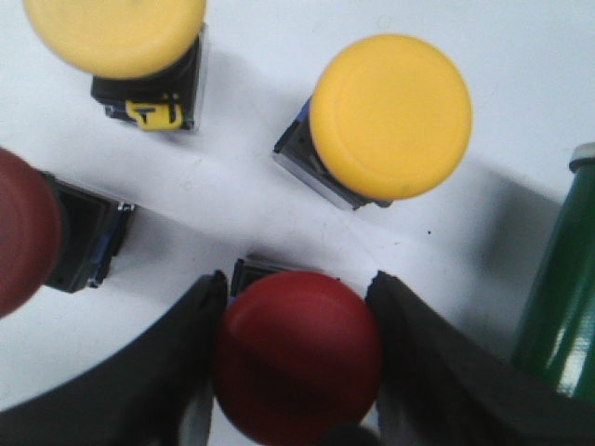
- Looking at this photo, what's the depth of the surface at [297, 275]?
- 0.108 metres
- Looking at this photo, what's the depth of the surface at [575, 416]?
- 0.064 metres
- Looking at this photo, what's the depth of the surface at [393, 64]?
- 0.104 metres
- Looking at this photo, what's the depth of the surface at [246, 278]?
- 0.154 metres
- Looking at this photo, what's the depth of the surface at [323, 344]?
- 0.101 metres
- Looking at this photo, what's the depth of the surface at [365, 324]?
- 0.105 metres
